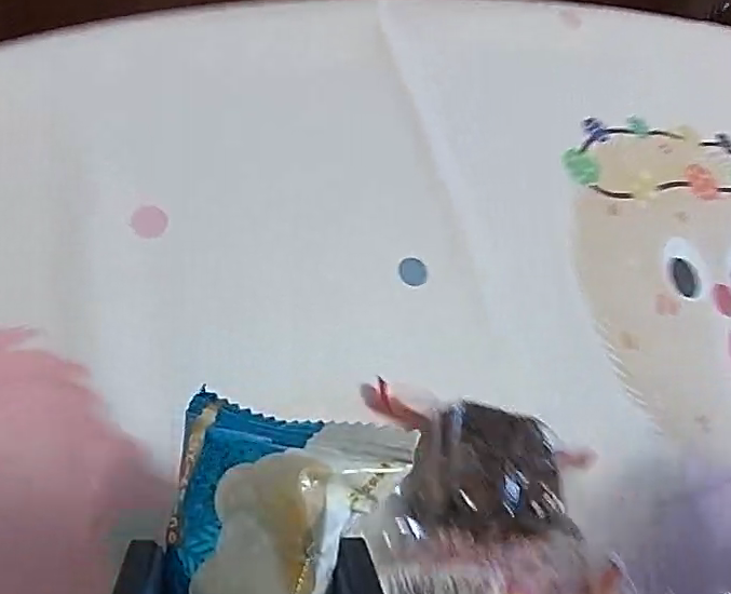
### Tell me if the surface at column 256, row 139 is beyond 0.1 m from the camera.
yes

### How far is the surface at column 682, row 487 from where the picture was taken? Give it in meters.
Depth: 0.226 m.

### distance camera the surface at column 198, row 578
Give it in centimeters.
The camera is 10.2 cm from the surface at column 198, row 578.

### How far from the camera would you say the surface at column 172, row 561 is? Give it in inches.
Around 4.2 in.

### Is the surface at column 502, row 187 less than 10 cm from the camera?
no

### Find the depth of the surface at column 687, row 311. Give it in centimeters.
I'd say 25.6 cm.

